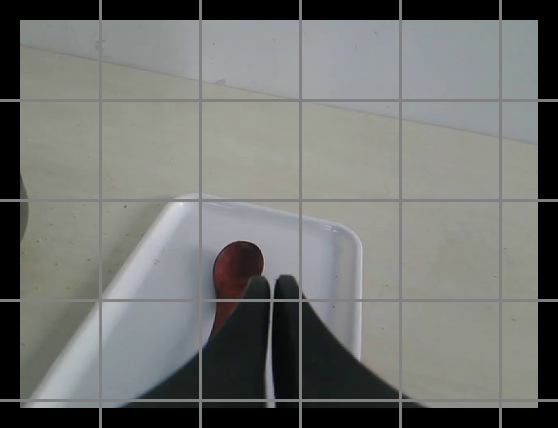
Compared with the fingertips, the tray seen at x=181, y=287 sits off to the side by 8 cm to the left.
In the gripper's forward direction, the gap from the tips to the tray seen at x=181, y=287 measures 19 cm.
